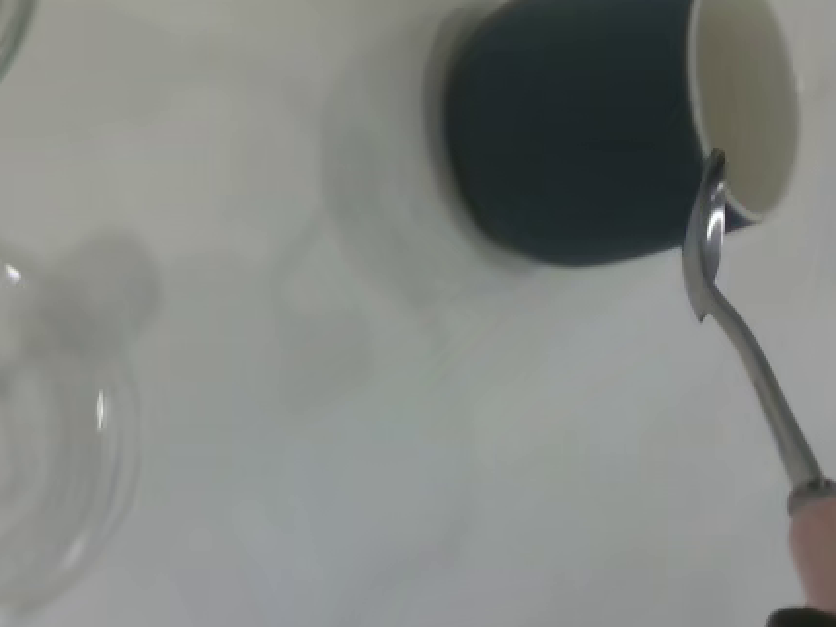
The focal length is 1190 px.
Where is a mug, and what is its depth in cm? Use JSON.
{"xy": [595, 92], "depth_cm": 34.4}
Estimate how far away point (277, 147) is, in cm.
33.2
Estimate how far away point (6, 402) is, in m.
0.27
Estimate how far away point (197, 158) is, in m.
0.31
